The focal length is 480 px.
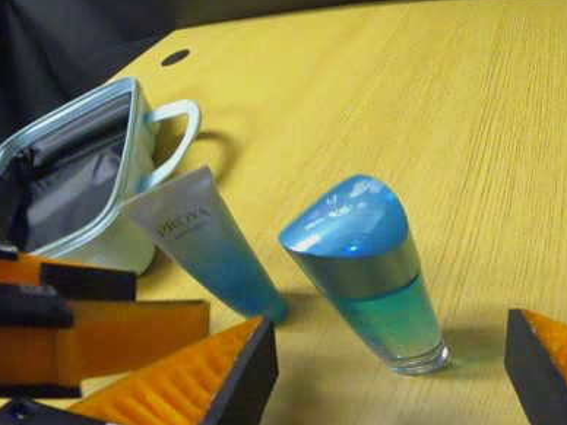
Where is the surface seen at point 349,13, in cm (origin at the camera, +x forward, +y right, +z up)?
(63.8, 9.2, 33.4)

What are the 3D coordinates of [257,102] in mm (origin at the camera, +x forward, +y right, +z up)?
(534, -32, 142)

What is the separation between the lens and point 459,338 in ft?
0.797

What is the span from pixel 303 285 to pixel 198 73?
18.94 inches

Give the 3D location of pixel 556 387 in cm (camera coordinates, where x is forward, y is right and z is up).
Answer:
(10.1, 6.6, -5.6)

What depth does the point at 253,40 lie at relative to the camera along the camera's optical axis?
699 mm

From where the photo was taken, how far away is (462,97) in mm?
396

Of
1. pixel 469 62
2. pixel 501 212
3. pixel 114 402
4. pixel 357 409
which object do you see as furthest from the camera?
pixel 469 62

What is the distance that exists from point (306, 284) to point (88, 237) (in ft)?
0.528

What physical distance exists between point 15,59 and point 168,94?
68.9 centimetres

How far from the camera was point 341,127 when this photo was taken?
436mm

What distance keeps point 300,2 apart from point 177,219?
0.604 metres

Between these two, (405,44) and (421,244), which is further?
(405,44)

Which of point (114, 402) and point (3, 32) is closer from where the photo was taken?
point (114, 402)

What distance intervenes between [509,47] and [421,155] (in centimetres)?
19.8

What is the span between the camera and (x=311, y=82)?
1.716 feet

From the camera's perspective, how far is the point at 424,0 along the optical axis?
0.582 meters

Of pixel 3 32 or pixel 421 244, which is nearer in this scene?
pixel 421 244

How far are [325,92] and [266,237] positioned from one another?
0.720 ft

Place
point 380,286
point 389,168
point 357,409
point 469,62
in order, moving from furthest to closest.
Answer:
point 469,62 > point 389,168 > point 357,409 > point 380,286

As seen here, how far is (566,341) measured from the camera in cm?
12.0

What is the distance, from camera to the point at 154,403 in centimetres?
11.2

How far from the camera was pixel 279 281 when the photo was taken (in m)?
0.330
